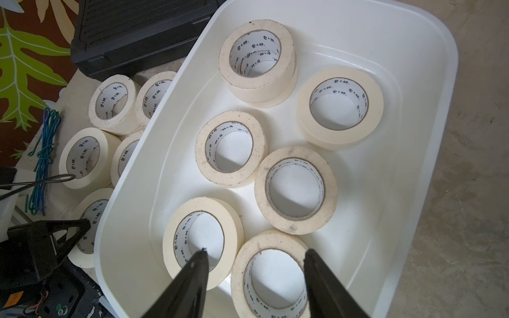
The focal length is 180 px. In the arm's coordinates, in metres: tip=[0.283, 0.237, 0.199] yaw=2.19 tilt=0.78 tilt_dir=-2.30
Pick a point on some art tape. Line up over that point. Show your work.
Art tape: pixel (231, 149)
Spot straight below the gripper: (277, 235)
Error right in the image ≈ -0.081 m
Error up in the image ≈ 0.129 m
Image right, in the arm's axes = (cos(yaw), sin(yaw)) = (cos(2.19), sin(2.19)) = (-0.580, 0.814)
Image up, in the arm's axes = (-sin(yaw), cos(yaw)) = (-0.814, -0.580)
Move = error right * image right + error up * image up = -0.081 * (-0.580, 0.814) + 0.129 * (-0.814, -0.580) = (-0.058, -0.141) m
Goal = tip + move = (0.283, 0.237) + (-0.058, -0.141) = (0.225, 0.096) m
Length of the move = sqrt((-0.058)^2 + (-0.141)^2) = 0.152 m
Lined up already (within 0.02 m)? 0.152 >= 0.02, so no
